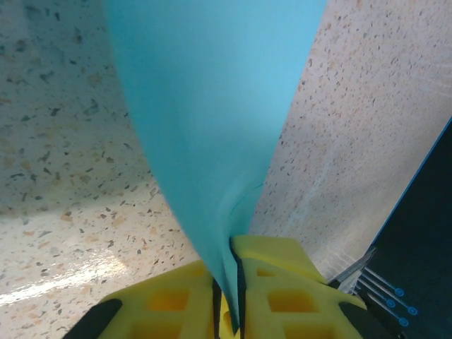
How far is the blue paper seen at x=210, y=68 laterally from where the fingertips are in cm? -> Left by 0.8 cm.
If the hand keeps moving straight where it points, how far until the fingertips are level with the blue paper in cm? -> 4.1 cm.
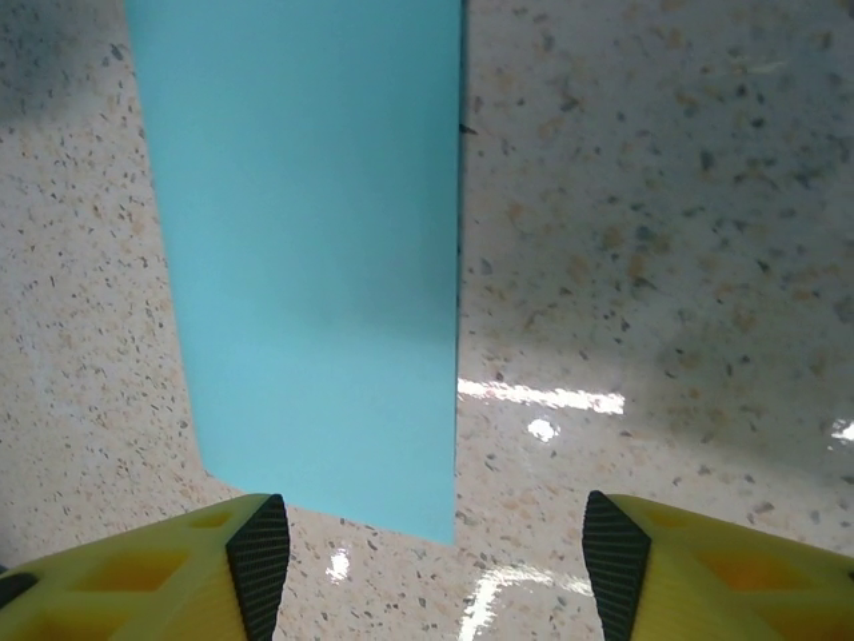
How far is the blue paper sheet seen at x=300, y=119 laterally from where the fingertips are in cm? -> Left by 3.2 cm.
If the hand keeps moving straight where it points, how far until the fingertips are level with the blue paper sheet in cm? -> 6.6 cm.
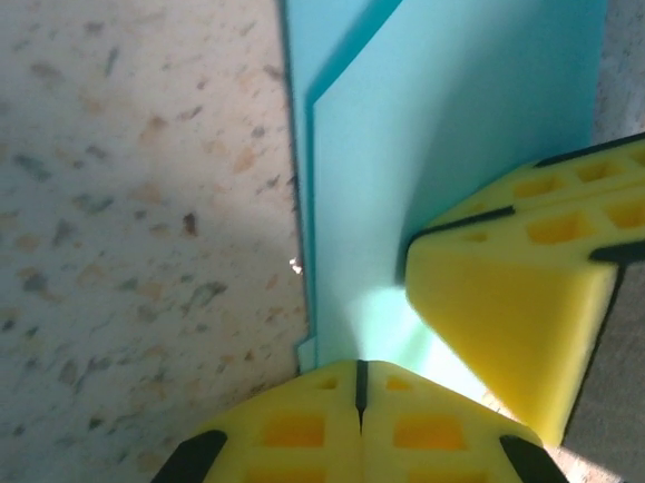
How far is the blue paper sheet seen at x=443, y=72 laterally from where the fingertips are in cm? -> Right by 1.5 cm.
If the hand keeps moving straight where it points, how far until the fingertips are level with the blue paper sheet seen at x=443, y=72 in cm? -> 2.2 cm.
